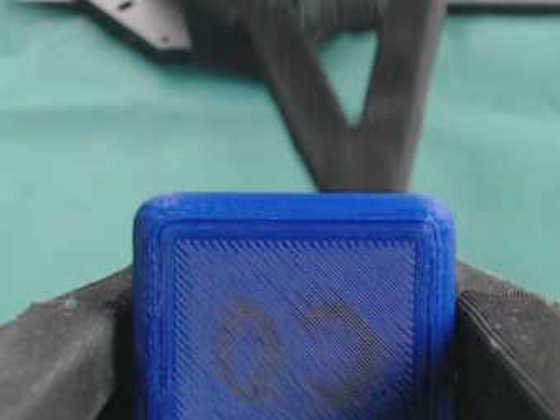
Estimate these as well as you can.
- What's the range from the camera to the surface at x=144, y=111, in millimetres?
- Roughly 597mm from the viewpoint.
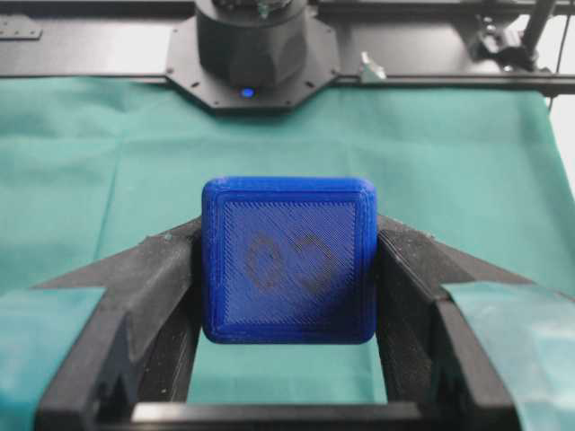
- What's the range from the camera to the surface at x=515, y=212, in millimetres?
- Roughly 551mm from the viewpoint.
